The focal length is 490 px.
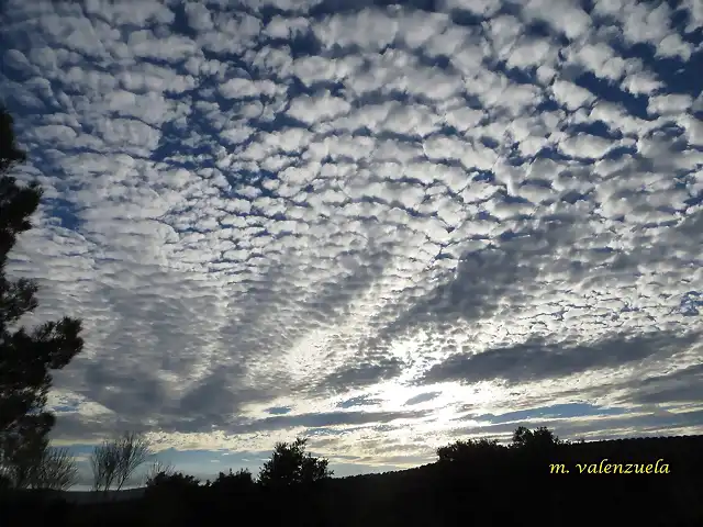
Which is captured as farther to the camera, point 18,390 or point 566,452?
point 566,452

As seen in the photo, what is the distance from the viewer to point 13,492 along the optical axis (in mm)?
25328

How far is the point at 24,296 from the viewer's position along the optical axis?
69.0ft

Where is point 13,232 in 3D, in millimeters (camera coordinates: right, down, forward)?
(-14699, -1362, 21297)

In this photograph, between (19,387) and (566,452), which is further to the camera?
(566,452)

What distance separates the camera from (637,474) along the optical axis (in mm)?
22266

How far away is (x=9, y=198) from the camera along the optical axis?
21375mm

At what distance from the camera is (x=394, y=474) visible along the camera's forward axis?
31859 mm

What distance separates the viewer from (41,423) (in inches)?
861

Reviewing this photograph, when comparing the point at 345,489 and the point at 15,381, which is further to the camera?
the point at 345,489

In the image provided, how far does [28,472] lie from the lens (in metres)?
34.9

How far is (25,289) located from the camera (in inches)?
830

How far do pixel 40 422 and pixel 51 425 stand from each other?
22.5 inches

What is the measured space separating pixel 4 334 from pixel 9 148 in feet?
26.9

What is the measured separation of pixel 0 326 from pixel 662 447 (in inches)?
1237

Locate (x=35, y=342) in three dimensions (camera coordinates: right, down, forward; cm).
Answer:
(-1392, 346, 2158)

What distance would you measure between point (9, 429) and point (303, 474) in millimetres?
14559

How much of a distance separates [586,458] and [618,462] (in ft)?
4.84

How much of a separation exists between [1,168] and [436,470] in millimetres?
26911

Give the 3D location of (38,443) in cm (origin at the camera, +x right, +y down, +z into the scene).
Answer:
(-1436, 825, 2248)

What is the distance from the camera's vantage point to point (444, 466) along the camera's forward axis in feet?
93.5
